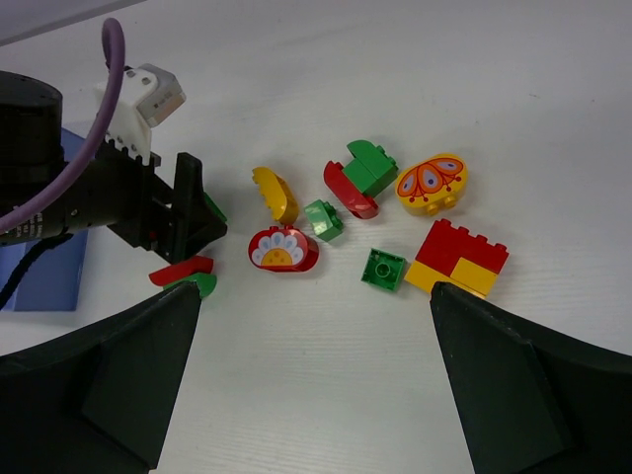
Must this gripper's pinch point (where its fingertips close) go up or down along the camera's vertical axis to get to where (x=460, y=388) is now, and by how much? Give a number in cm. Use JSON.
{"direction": "down", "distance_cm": 2.6}

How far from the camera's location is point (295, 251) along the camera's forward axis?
1.196 feet

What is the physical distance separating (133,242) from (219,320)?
0.123 meters

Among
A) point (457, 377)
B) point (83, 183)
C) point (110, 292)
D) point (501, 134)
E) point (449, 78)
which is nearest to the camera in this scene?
point (457, 377)

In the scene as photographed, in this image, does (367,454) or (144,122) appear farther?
(367,454)

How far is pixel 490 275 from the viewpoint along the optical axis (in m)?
0.305

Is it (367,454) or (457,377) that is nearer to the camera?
(457,377)

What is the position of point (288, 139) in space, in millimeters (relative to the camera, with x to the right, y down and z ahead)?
(-26, -105, 427)

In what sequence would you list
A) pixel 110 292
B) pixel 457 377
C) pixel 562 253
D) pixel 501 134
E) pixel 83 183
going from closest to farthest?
pixel 457 377 < pixel 83 183 < pixel 562 253 < pixel 501 134 < pixel 110 292

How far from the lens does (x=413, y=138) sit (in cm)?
37.9

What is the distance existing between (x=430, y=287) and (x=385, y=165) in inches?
4.53

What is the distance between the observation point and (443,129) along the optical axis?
0.371 m

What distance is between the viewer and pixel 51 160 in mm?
254

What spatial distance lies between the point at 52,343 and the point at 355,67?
1.317ft

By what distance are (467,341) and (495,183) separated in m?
0.273

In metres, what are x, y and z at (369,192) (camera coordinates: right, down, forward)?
(0.053, -0.040, 0.362)

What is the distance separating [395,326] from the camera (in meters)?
0.351

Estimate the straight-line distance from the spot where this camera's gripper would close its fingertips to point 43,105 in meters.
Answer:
0.209

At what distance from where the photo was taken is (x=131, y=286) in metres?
0.461

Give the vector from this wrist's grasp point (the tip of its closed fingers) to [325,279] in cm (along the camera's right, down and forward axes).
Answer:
(1.2, 2.3, 23.2)

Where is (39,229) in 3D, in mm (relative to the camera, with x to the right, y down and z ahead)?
(-190, -4, 268)

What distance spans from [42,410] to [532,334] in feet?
0.332

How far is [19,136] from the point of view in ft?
0.755

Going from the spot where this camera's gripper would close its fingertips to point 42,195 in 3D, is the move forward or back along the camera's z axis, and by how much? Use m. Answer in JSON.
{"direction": "forward", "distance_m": 0.086}

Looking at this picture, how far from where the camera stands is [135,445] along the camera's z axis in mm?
100

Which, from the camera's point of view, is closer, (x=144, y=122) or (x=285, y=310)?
(x=144, y=122)
